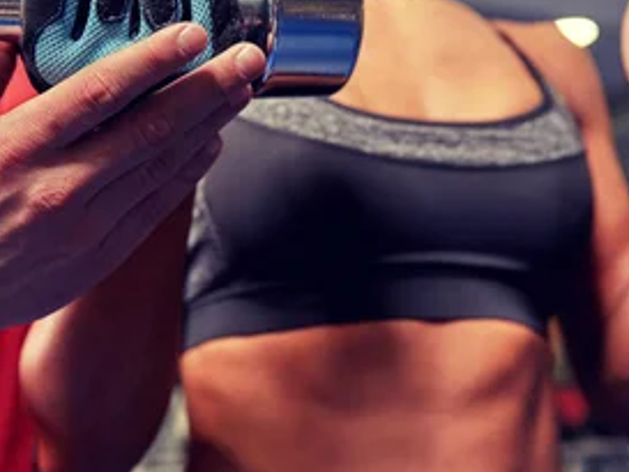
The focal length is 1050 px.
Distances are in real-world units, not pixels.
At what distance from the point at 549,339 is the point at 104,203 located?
366 millimetres

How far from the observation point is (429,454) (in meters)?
0.56

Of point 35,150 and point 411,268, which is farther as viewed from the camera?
point 411,268

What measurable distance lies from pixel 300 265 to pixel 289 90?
0.17m

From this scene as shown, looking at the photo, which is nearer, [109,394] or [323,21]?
[323,21]

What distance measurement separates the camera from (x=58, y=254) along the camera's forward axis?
0.36 m

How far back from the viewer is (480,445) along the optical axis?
0.57 m

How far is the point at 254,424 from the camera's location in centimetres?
56

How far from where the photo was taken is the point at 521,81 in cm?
66

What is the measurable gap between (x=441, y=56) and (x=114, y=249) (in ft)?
1.11

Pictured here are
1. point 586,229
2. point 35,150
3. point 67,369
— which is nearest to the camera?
point 35,150

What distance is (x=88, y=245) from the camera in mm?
365

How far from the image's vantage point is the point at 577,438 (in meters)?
2.56

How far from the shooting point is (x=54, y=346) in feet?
1.77

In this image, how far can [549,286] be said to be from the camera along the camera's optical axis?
2.09 feet

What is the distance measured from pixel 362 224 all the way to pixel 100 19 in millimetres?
244

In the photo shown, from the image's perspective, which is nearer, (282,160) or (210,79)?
(210,79)

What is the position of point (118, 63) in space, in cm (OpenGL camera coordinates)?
(-6, 5, -33)

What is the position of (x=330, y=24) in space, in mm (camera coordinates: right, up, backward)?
(6, 82, -400)

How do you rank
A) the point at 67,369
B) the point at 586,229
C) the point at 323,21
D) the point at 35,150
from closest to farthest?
the point at 35,150 → the point at 323,21 → the point at 67,369 → the point at 586,229

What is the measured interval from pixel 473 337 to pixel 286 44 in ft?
0.82

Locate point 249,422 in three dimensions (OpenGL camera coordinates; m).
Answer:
(-0.03, -0.10, -0.56)

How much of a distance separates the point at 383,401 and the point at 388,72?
0.20 meters
